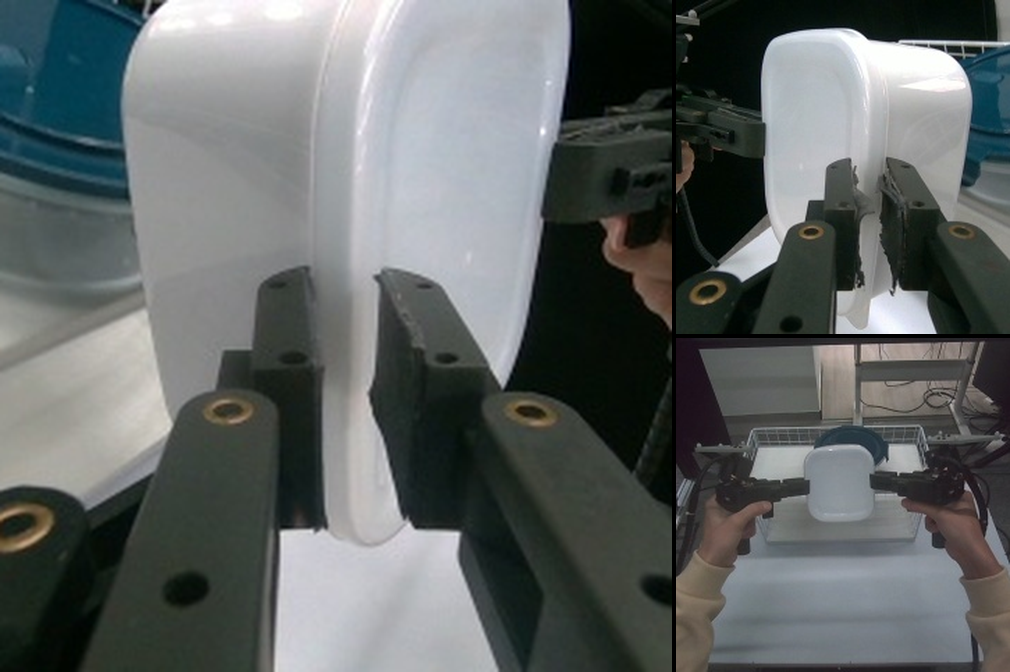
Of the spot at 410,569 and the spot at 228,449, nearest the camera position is the spot at 228,449.
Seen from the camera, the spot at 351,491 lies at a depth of 0.14 m.
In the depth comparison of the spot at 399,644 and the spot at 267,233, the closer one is the spot at 267,233.
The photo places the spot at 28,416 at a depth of 0.39 m.
